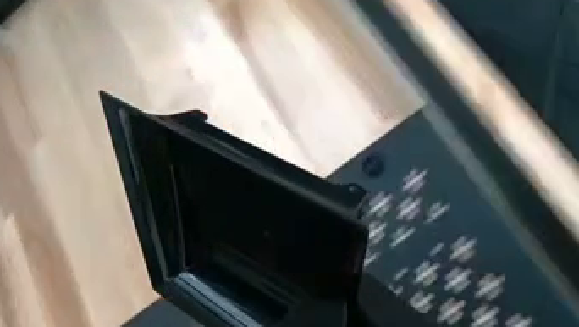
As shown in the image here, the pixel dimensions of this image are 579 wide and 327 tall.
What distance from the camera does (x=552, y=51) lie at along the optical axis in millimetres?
687

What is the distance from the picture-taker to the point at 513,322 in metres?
0.181

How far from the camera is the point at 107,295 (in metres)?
0.446

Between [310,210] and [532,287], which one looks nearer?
[310,210]

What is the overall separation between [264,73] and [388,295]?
37.1cm

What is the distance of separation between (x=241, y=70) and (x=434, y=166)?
0.279m

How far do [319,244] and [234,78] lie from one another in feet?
1.197

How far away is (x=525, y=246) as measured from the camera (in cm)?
18.6

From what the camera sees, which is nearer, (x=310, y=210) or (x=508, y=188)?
(x=310, y=210)

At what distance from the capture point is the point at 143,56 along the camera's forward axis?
51.1cm

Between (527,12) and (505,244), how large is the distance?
2.024 ft

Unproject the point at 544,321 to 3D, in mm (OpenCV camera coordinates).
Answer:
(84, 52, 177)

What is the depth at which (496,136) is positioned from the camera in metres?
0.348

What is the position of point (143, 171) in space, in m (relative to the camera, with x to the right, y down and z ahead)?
(-0.035, 0.002, 0.131)

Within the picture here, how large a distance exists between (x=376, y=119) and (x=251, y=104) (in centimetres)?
10.6

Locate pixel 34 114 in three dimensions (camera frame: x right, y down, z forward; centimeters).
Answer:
(-25.1, -4.8, 54.9)

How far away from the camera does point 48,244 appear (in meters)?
0.489

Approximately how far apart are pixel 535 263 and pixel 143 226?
13.0 centimetres

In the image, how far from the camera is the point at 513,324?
0.181 m

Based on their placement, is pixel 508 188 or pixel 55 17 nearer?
pixel 508 188

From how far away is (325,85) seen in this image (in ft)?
1.383

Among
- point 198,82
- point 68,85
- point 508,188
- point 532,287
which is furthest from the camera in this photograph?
point 68,85

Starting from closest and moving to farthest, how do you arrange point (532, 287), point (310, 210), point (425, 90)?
point (310, 210)
point (532, 287)
point (425, 90)
